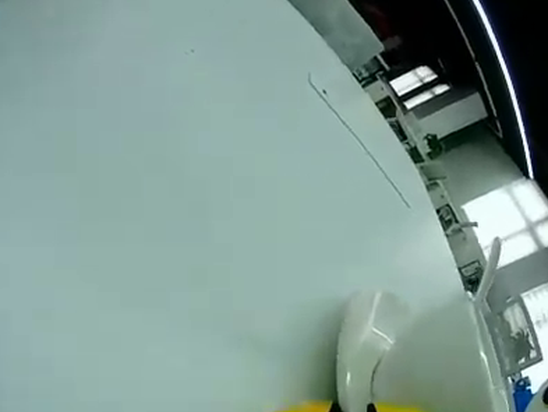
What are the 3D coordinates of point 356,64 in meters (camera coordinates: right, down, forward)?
(0.262, -0.528, 0.964)

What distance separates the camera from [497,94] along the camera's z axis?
3.94 m

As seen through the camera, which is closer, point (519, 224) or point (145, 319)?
point (145, 319)

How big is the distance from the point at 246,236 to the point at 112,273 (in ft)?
0.21

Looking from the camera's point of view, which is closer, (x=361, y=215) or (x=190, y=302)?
(x=190, y=302)

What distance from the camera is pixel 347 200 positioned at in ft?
0.81

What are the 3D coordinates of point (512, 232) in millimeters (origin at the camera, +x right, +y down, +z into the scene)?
(4024, 256, 3836)

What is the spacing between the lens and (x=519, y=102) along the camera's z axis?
304.6 cm

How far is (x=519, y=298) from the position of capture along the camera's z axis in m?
1.23

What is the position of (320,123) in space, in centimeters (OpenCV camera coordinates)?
(4.4, -8.7, 30.0)

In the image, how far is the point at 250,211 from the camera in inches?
5.47

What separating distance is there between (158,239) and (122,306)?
2.7cm

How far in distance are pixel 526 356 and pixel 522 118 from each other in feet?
12.86

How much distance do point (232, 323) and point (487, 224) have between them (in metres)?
5.65

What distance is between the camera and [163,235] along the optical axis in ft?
0.32

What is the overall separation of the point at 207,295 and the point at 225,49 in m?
0.20

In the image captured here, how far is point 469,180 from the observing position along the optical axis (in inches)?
196.12

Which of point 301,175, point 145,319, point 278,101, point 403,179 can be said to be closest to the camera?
point 145,319

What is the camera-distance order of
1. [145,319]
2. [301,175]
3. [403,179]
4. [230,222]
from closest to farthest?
1. [145,319]
2. [230,222]
3. [301,175]
4. [403,179]

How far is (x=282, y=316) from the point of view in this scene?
118mm

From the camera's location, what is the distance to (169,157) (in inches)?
4.60

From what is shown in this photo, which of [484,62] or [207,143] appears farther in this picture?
[484,62]

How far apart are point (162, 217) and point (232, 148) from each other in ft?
0.21
